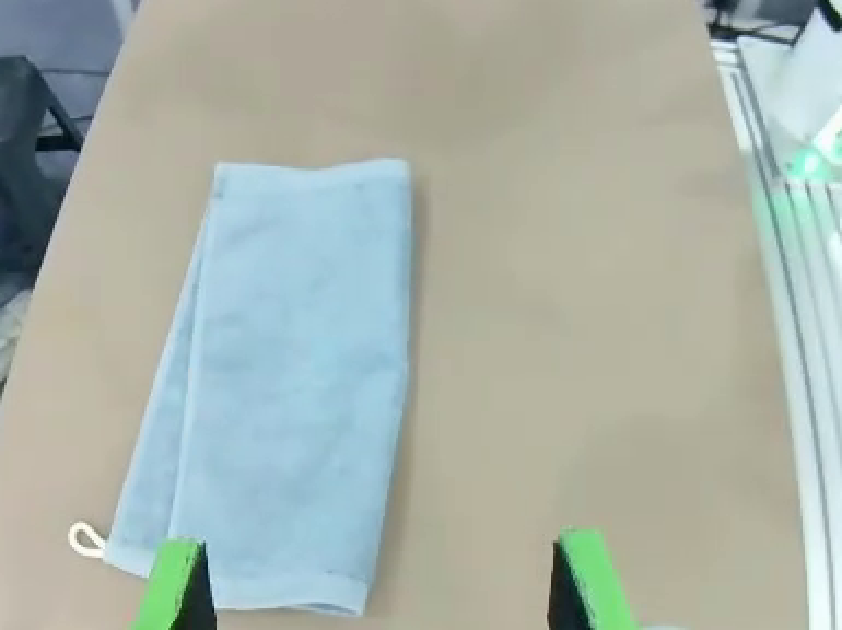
[request] Any idea how wide the towel at column 276, row 407 is?
[reply] 18.1 cm, roughly.
[request] Checking: how far is the towel at column 276, row 407 from my camera right now?
[reply] Around 55.3 cm.
